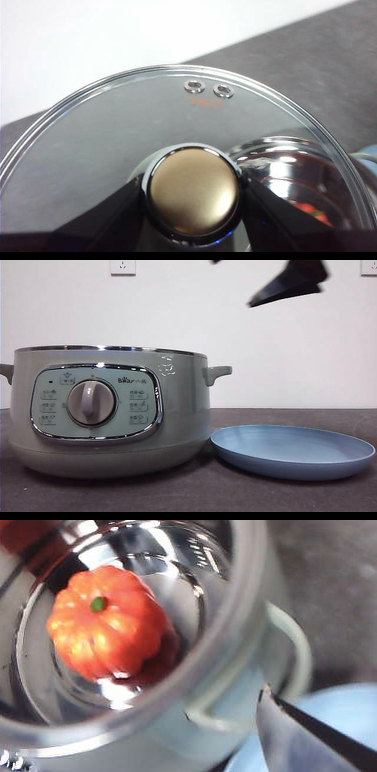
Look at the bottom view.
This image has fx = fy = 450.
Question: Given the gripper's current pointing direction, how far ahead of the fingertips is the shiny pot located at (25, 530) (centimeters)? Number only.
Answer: 24.9

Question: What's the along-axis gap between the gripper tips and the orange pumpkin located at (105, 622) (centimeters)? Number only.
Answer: 15.3

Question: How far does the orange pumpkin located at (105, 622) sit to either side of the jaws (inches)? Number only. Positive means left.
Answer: 0.4

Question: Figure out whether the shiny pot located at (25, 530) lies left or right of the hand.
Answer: left

